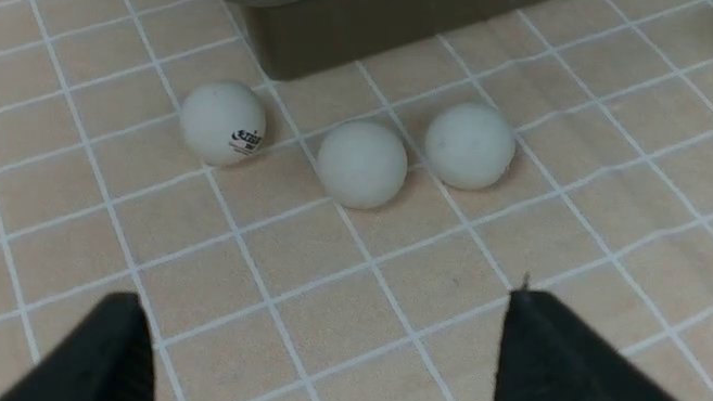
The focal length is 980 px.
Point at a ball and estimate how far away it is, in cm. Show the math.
Location: (224, 111)
Endpoints: (180, 124), (265, 124)
Span in pixels = 265 - 180 = 85 px
Actual span ≈ 3.9 cm
Distance from the camera = focal length × actual span / span in pixels = 980 × 3.9 / 85 = 45.0 cm
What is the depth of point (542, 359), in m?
0.099
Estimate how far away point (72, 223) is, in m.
0.445
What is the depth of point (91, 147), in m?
0.475
